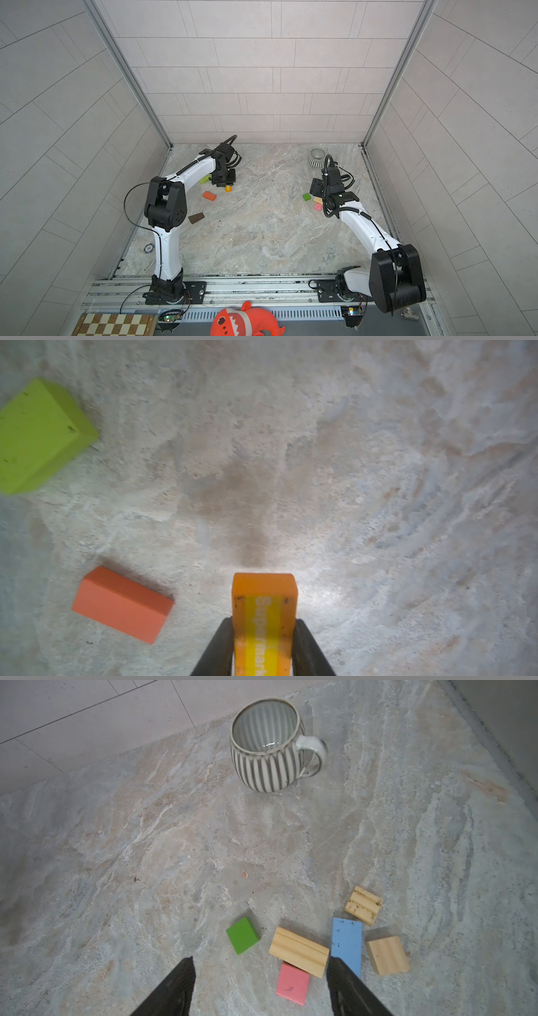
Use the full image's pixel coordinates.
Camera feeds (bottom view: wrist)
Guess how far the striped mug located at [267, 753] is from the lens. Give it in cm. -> 21.8 centimeters
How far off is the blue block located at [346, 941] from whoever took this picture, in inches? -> 7.9 inches
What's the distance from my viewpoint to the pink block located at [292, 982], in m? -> 0.202 meters
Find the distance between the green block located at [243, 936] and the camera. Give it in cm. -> 22.4 centimeters
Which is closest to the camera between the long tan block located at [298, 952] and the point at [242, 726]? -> the long tan block located at [298, 952]
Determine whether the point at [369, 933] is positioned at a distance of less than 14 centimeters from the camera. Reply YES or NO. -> NO
